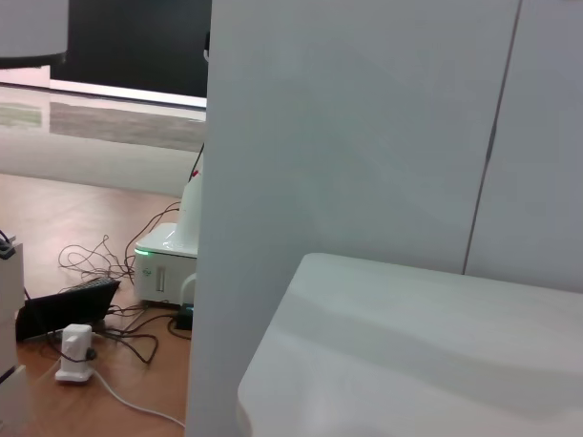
sensor-to-spot at (131, 72) distance:
564 cm
Euclidean the spot at (136, 230)–the spot at (510, 251):
270 cm
depth of the spot at (536, 218):
76 cm
